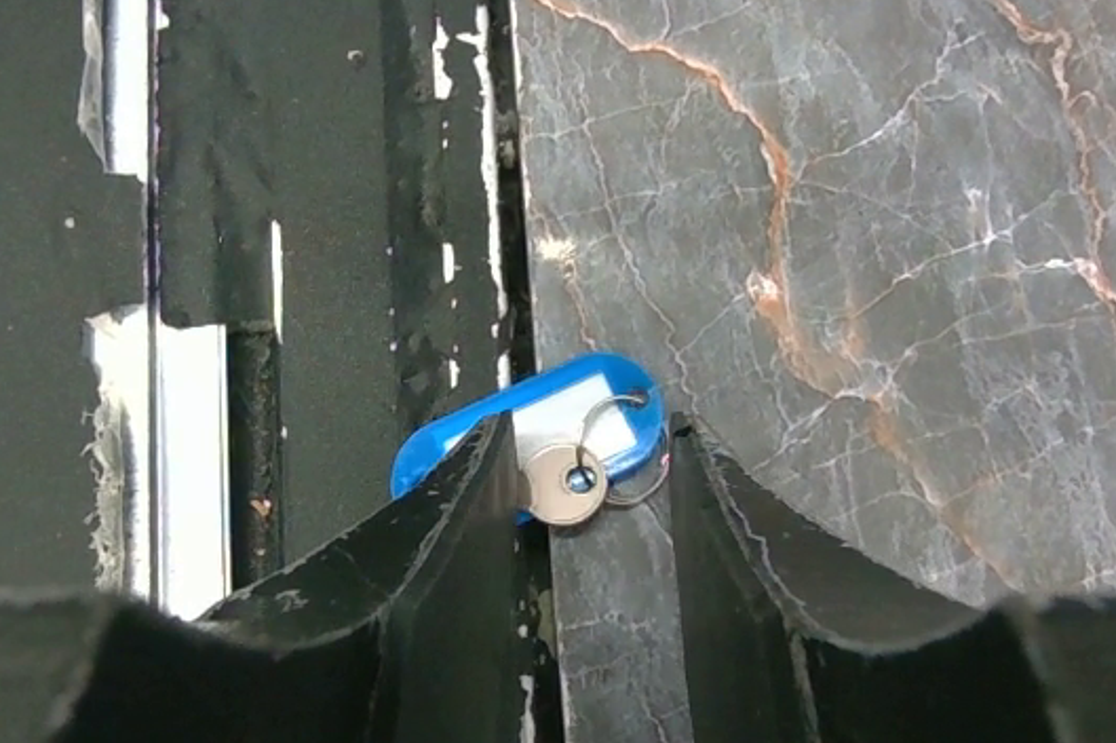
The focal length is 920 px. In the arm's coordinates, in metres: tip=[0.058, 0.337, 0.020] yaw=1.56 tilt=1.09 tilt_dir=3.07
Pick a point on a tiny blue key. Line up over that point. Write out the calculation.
Tiny blue key: pixel (595, 389)
Spot straight below the gripper: (586, 436)
Gap right in the image ≈ 0.001 m
Gap up in the image ≈ 0.008 m
Image right, in the arm's axes = (cos(yaw), sin(yaw)) = (cos(1.56), sin(1.56)) = (0.011, 1.000)
Image up, in the arm's axes = (-sin(yaw), cos(yaw)) = (-1.000, 0.011)
Move = gap right × image right + gap up × image up = 0.001 × (0.011, 1.000) + 0.008 × (-1.000, 0.011) = (-0.008, 0.001) m
New position = tip + move = (0.058, 0.337) + (-0.008, 0.001) = (0.050, 0.338) m
Length of the move = √((-0.008)² + 0.001²) = 0.008 m
Lined up before the move (within 0.02 m)? 0.008 < 0.02, so yes
